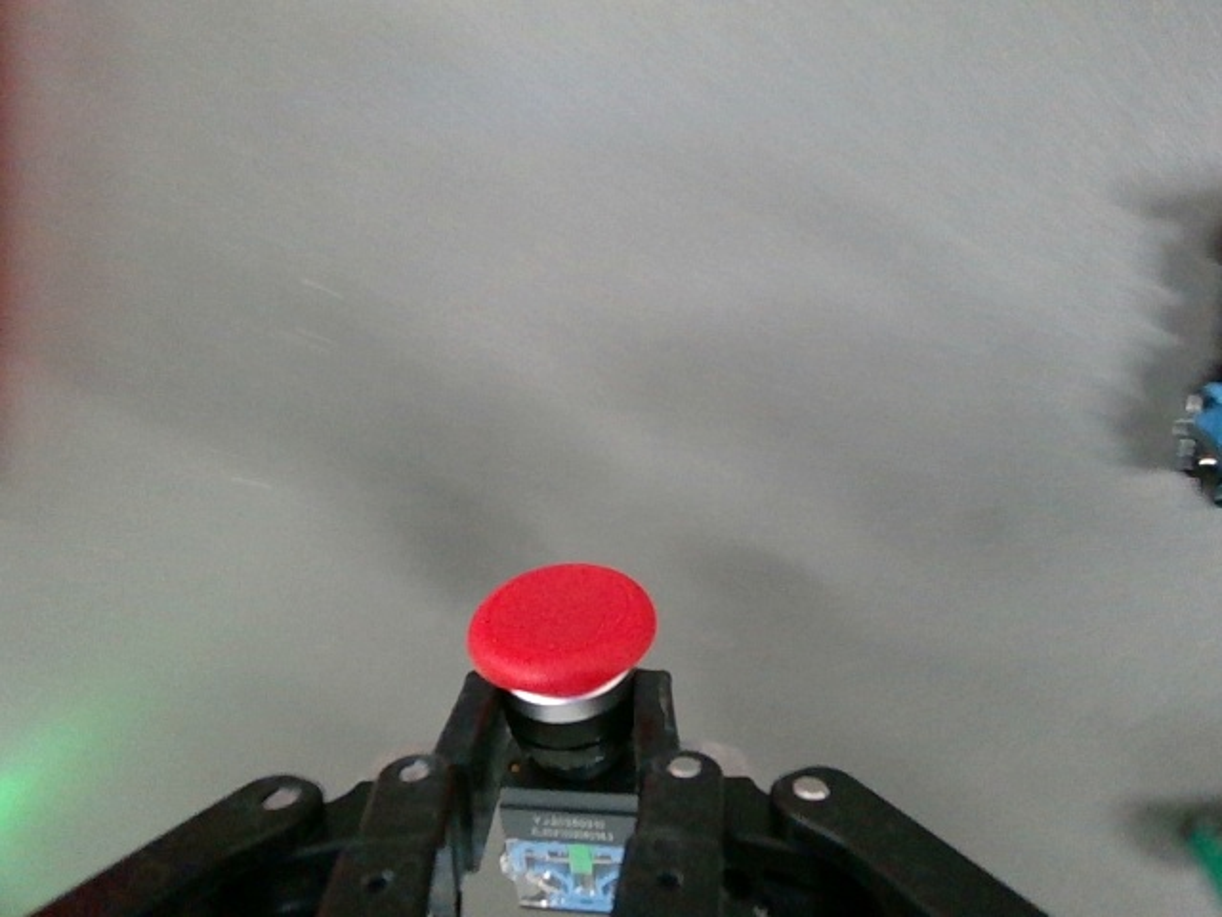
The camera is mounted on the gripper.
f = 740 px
The red-capped button less wide than 2 cm?
A) No
B) Yes
Answer: A)
